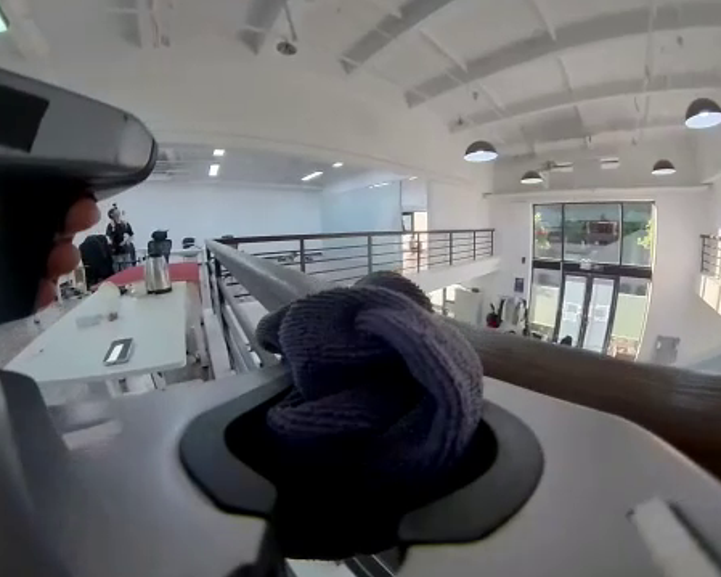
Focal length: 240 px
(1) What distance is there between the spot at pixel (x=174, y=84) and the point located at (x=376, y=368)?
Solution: 3.31 metres
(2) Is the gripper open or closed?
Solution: It can't be told clearly, as the fabric hides where the jaws would meet.
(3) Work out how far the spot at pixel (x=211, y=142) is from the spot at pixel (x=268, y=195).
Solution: 5.24 metres
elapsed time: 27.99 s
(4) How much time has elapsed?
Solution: 27.99 s
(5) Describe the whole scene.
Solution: A wrist-level camera looks over a railing on an upper floor into a large white room with dome-shaped hanging lamps and tall glass doors. A dark, bunched-up piece of ribbed fabric is in the foreground. On the left is a pale table with a metal kettle and a phone-like object on it, and a person stands further back.
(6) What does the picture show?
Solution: A dark, ribbed bundle of fabric sits at the gripper in front of a railing, with a bright, high-ceilinged room beyond.
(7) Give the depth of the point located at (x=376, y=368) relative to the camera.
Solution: 0.12 metres
